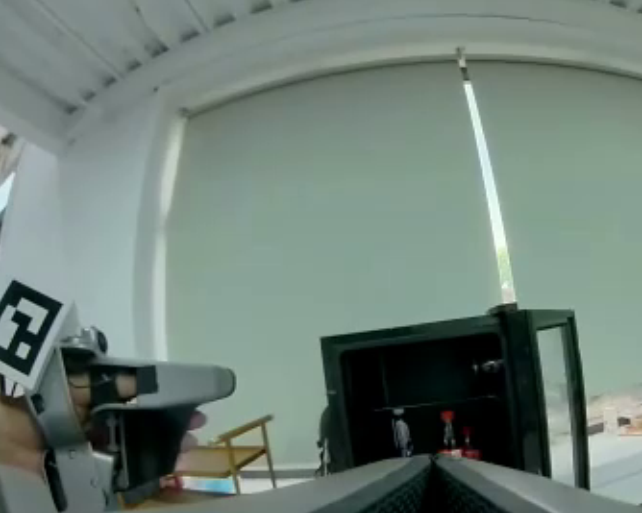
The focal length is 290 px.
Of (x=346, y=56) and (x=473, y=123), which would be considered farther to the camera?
(x=346, y=56)

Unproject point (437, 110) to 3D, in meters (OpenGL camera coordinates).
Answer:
(0.542, 0.783, -1.381)

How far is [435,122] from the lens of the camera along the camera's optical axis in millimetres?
1367

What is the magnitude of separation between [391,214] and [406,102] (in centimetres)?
65.0

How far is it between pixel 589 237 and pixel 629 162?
1.962ft

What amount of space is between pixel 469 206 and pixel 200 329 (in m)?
1.438

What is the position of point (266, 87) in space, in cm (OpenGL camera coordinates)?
(-37.7, 100.7, -176.8)

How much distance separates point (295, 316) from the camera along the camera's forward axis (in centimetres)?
134.8

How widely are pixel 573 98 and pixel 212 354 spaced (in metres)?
2.386

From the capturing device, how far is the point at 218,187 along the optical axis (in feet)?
5.506

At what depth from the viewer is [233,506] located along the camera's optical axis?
2.70 inches

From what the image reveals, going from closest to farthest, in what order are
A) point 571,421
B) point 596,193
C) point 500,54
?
1. point 571,421
2. point 596,193
3. point 500,54

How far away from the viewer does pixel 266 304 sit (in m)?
1.410

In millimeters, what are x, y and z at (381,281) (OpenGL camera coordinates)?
(256, -106, -1251)

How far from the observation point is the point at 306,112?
1622mm

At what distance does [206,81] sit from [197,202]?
0.777 metres

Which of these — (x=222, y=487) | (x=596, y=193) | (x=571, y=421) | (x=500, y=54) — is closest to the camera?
(x=571, y=421)

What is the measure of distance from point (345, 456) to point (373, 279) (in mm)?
852

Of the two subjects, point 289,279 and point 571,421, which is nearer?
point 571,421

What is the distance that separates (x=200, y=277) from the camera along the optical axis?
157.5 cm

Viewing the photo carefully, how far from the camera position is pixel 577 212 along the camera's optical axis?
101.8cm

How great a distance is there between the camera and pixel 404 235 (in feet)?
4.158

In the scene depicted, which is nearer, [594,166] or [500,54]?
[594,166]
